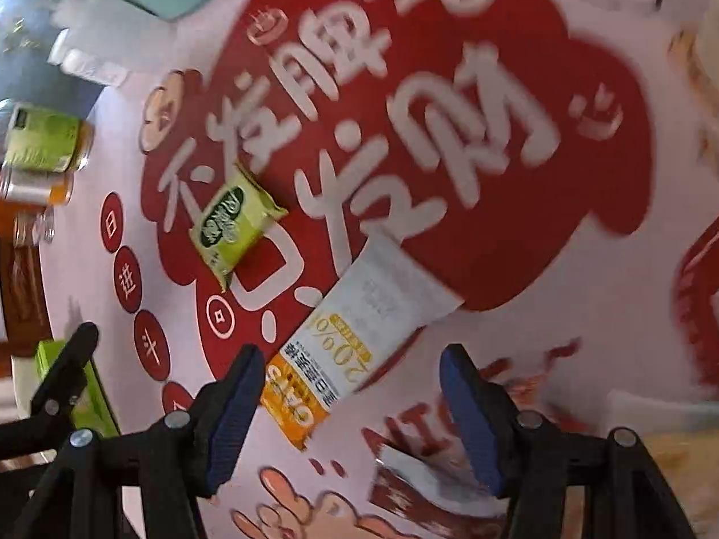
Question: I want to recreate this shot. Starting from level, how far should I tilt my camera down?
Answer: Approx. 67 degrees.

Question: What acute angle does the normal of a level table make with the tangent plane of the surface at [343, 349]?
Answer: Approx. 86 degrees.

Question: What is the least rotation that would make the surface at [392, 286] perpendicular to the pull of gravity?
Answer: Approx. 31 degrees.

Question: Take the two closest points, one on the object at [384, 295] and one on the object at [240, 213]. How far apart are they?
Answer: Approx. 5 cm.

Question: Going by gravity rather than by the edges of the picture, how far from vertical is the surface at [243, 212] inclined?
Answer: Approx. 84 degrees.

